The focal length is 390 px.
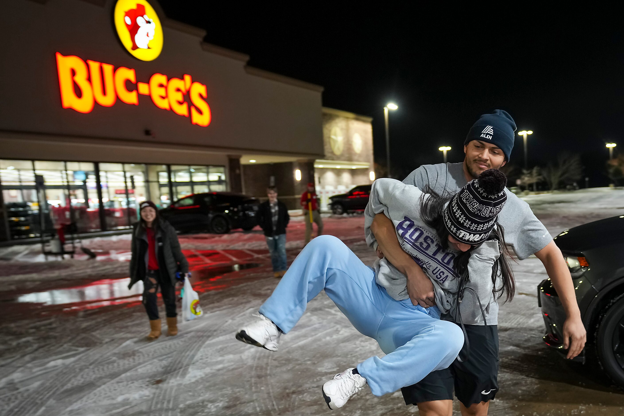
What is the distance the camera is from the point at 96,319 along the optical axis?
5.78 m

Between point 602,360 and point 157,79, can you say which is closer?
point 602,360

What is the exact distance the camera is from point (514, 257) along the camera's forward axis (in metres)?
2.11

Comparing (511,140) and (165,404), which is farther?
(165,404)

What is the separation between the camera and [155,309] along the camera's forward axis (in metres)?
4.95

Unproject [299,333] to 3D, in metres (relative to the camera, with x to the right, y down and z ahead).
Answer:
(-0.15, 1.51, 4.73)

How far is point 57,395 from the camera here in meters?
3.54

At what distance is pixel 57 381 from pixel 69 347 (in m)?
1.01

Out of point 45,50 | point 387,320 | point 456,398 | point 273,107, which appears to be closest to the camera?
point 387,320

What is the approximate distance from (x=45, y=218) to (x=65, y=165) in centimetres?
238

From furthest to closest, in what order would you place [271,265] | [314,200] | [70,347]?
[314,200] → [271,265] → [70,347]

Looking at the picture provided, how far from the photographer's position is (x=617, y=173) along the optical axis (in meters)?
57.9

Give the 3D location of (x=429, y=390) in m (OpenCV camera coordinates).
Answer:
(0.54, 0.85, 1.83)

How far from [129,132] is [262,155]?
848 centimetres

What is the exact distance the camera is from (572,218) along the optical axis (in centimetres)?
1489

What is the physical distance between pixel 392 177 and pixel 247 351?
5027cm

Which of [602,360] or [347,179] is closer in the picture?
[602,360]

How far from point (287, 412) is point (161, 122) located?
17816 millimetres

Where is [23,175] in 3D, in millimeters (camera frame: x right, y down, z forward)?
(-11605, -1306, 15859)

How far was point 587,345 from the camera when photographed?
3.18 m

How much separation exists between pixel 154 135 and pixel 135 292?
1259 cm

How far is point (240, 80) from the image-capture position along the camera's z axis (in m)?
22.2

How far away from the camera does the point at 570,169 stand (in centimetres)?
5978
